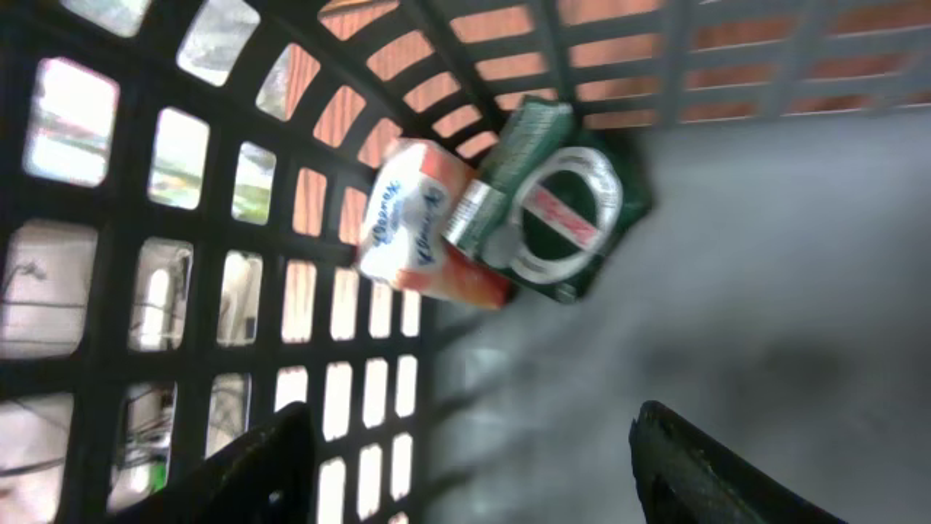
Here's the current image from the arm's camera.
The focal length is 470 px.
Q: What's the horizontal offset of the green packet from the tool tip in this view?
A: Estimate: 1.3 in right.
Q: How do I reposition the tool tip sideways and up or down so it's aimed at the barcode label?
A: 0.1 in right and 0.8 in up, roughly.
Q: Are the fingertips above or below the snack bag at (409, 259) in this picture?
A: The fingertips appear below the snack bag at (409, 259) in the picture.
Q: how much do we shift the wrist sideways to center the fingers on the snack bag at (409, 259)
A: Roughly 0.8 in left for the snack bag at (409, 259).
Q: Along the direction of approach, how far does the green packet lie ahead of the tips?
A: About 3.9 in, forward only.
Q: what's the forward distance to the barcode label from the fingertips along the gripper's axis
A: That'd be 3.8 in.
